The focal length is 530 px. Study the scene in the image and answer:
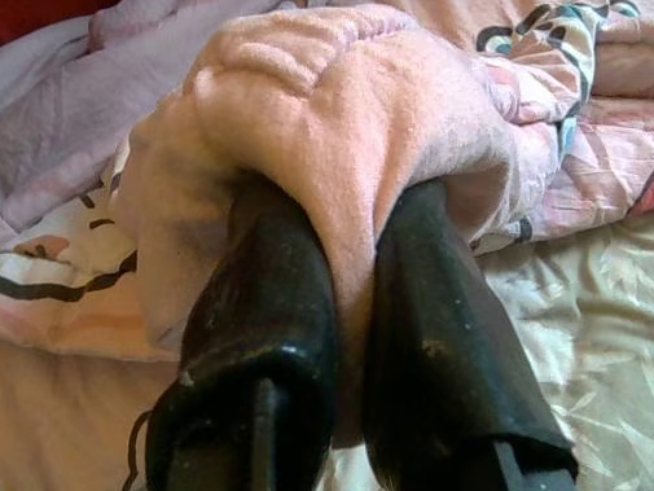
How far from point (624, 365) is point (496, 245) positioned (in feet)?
0.356

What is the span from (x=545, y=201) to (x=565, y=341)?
0.090m

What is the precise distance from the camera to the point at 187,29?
1.180ft

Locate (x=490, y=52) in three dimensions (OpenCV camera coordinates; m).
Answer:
(0.124, -0.147, 0.397)

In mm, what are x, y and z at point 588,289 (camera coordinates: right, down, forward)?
(172, 29, 342)

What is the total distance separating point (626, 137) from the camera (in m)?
0.362

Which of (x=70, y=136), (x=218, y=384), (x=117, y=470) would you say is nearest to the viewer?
(x=218, y=384)

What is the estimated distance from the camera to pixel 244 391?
75 millimetres

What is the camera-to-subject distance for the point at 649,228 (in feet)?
1.180

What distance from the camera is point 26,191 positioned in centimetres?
30.7

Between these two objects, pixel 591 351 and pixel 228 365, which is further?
pixel 591 351

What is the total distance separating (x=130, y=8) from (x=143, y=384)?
258 mm

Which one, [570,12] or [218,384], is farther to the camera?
[570,12]

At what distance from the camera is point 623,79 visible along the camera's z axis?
37.5 cm

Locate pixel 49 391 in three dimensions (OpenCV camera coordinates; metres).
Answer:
(-0.150, 0.079, 0.275)

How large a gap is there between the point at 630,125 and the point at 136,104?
340 mm

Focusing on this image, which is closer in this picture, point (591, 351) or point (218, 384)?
point (218, 384)

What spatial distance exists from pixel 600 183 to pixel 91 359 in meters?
0.332

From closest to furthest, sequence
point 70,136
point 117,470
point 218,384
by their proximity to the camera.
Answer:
1. point 218,384
2. point 117,470
3. point 70,136

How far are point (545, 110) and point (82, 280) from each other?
0.279 m

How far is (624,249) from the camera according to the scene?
1.159ft

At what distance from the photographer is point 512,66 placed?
1.022 ft

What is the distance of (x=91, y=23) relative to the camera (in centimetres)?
36.7
